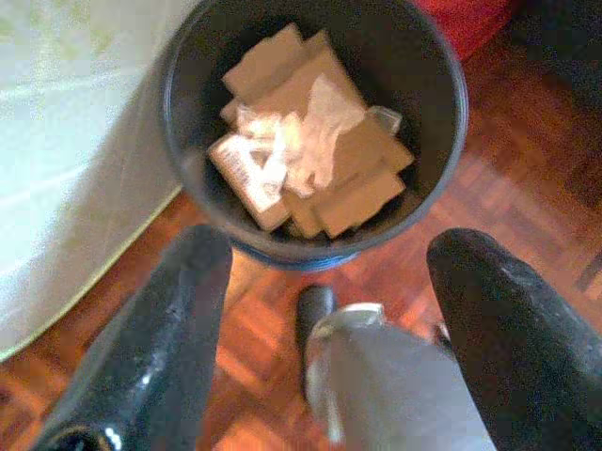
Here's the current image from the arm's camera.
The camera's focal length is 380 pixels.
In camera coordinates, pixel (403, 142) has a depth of 0.497 metres.
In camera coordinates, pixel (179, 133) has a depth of 0.374 metres.
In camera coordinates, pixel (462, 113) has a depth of 0.371 metres.
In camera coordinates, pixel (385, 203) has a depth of 0.452 metres.
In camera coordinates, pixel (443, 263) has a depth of 0.096 metres.
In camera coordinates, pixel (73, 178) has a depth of 0.364 metres.
